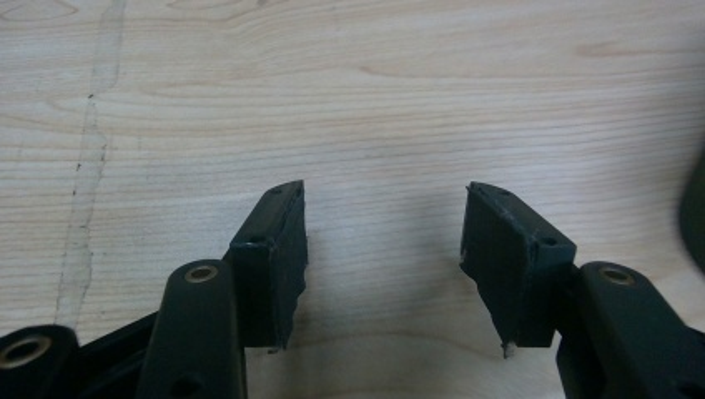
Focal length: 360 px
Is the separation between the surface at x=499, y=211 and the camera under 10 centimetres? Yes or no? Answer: Yes.
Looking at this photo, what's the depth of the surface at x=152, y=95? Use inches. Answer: 5.3 inches.
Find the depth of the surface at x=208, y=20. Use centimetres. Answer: 15.0 centimetres.
